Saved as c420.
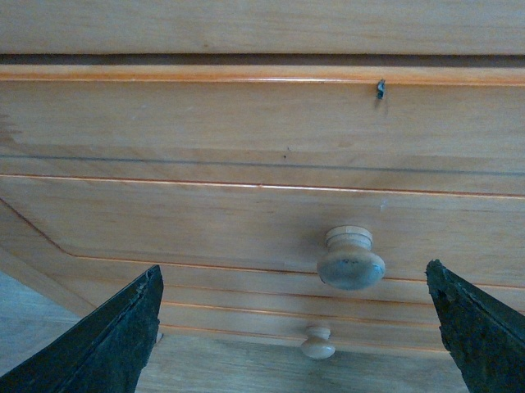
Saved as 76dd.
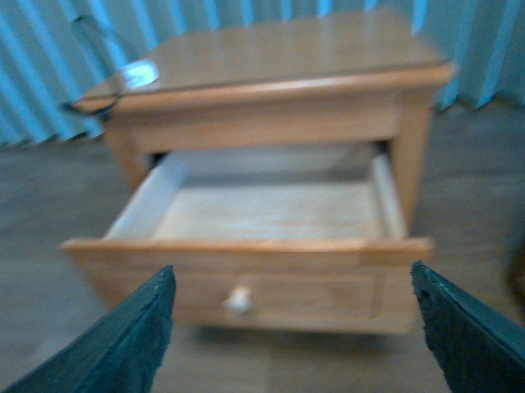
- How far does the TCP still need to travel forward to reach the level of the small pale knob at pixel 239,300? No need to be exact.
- 17 cm.
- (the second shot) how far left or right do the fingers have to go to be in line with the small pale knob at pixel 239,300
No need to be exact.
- 3 cm to the left.
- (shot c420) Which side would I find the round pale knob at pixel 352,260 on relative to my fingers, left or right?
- Right.
